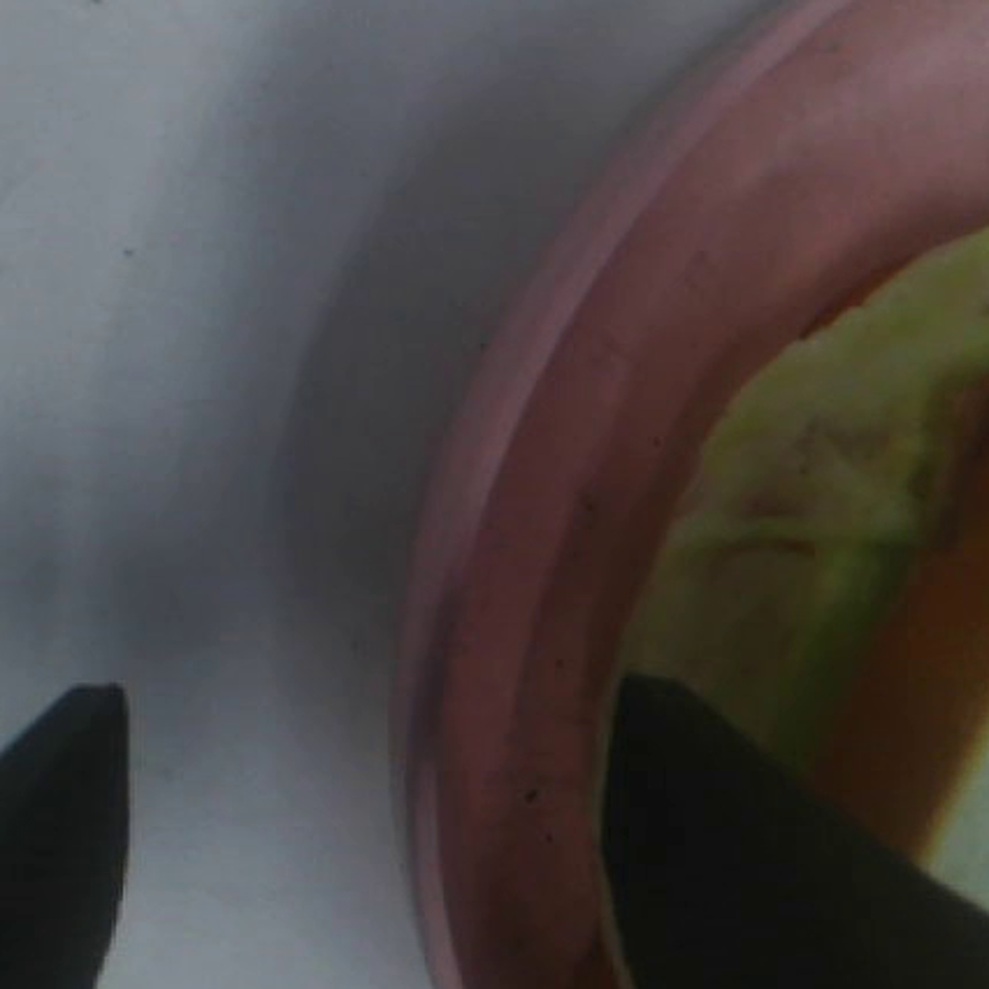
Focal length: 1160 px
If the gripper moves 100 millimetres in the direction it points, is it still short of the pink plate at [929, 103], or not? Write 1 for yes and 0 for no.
0
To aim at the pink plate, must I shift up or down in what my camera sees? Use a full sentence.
Seen from the hand camera, aiming at the pink plate calls for a shift up.
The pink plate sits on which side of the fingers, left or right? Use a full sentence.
Aligning the TCP with the pink plate requires a shift to the right.
